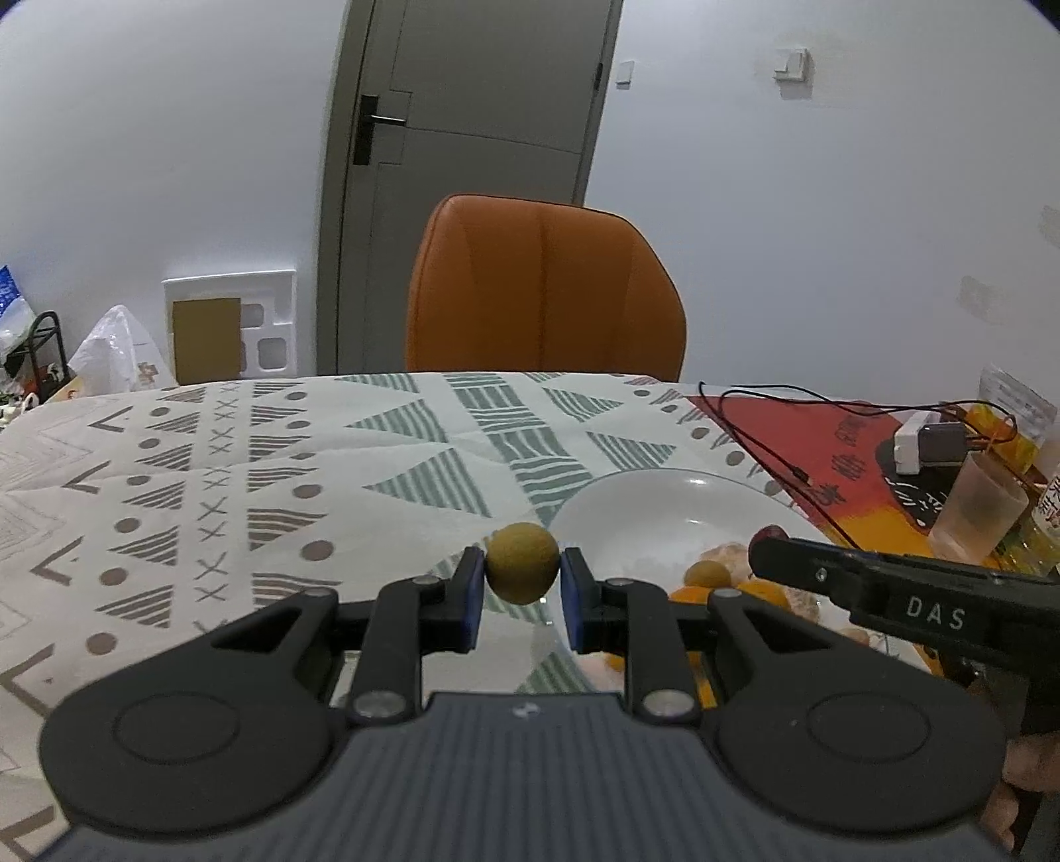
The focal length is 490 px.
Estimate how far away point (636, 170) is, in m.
1.306
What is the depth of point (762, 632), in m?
0.083
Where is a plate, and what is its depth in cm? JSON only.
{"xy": [642, 525], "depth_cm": 28.9}
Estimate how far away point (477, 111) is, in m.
1.305
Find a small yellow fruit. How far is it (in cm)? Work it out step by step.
Position in the image: (521, 552)
Endpoints: (522, 522), (522, 604)
Size in the image = 604 - 522 = 82 px
Physical size ≈ 2.5 cm
Depth = focal length * physical size / size in the image = 490 * 2.5 / 82 = 14.9 cm
